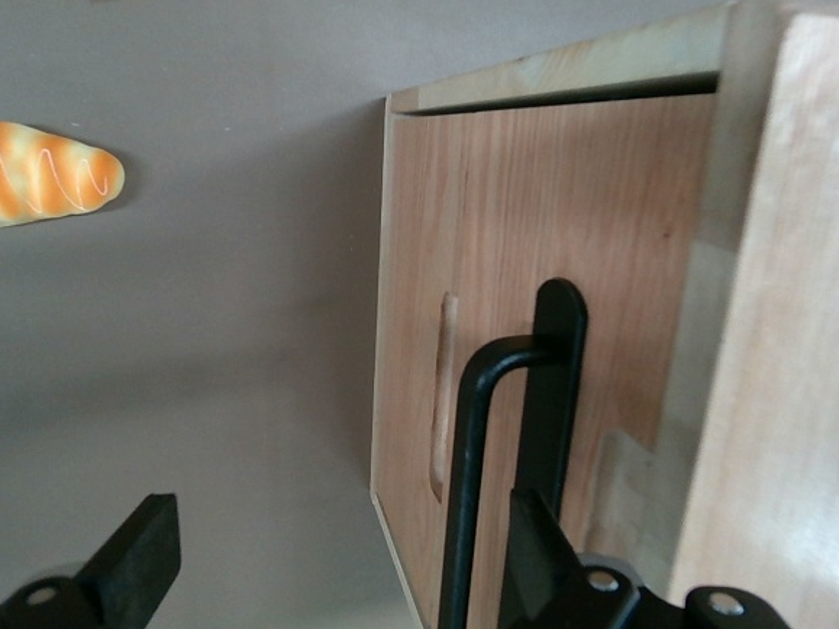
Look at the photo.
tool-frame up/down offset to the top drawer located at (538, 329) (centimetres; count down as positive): -3.3
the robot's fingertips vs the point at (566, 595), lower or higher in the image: higher
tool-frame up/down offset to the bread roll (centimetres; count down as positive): -9.2
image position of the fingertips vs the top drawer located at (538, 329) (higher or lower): lower
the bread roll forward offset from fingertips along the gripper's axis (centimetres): 19.1
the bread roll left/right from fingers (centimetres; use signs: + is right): -21.0
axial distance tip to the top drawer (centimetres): 4.2
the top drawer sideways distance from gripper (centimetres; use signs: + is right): +6.8
